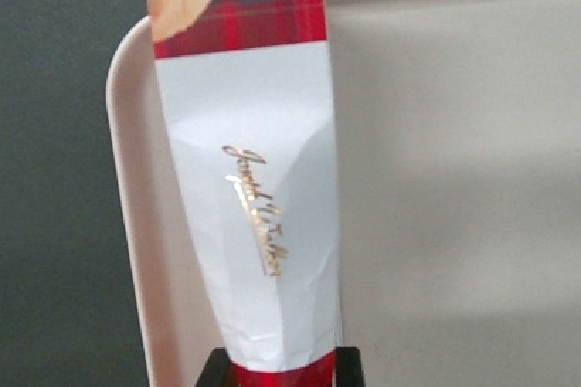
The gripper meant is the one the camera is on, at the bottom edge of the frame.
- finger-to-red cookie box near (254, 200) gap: 2.7 inches
